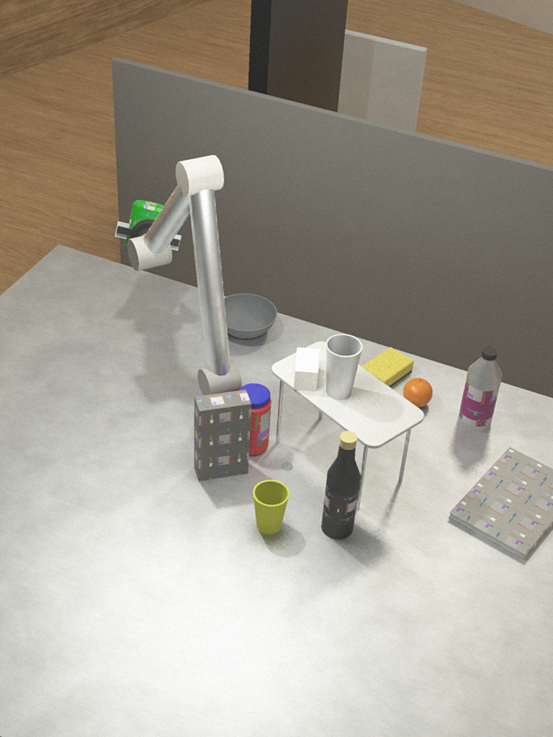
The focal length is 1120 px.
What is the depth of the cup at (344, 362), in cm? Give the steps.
True span ≈ 12.1 cm
Endpoints: (344, 334), (344, 399)
Span in the image = 399 - 334 = 65 px
Distance = focal length * true span / span in the image = 1120 * 12.1 / 65 = 208.5 cm
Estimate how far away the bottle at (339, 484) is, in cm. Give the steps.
True span ≈ 5.7 cm
Endpoints: (326, 483), (358, 487)
Span in the image = sqrt((358 - 326)^2 + (487 - 483)^2) = 32 px
Distance = focal length * true span / span in the image = 1120 * 5.7 / 32 = 199.5 cm
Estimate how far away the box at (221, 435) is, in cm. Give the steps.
True span ≈ 10.5 cm
Endpoints: (194, 435), (249, 435)
Span in the image = 249 - 194 = 55 px
Distance = focal length * true span / span in the image = 1120 * 10.5 / 55 = 213.8 cm
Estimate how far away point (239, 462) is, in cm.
214.9
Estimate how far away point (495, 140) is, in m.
4.704
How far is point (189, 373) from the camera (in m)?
2.401
